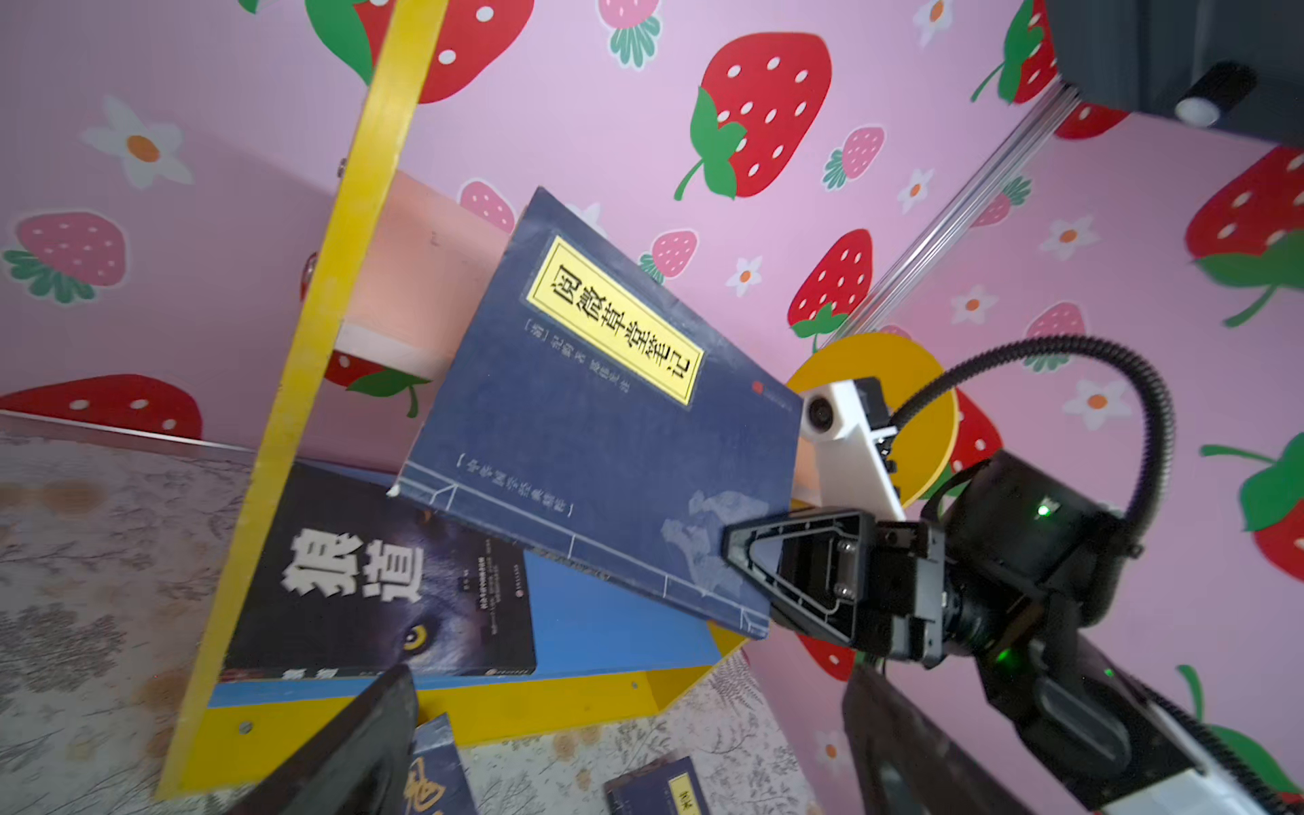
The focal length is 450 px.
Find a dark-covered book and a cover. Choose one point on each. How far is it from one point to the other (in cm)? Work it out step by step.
Dark-covered book: pixel (377, 587), depth ≈ 34.6 cm
Cover: pixel (608, 437), depth ≈ 19.9 cm
Gap across the image ≈ 21.2 cm
Depth gap = 34.6 - 19.9 = 14.7 cm
Distance = √(gap across the image² + depth gap²) = √(21.2² + 14.7²) = 25.8 cm
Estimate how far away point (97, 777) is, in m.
0.319
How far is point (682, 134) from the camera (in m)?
0.535
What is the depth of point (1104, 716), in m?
0.234
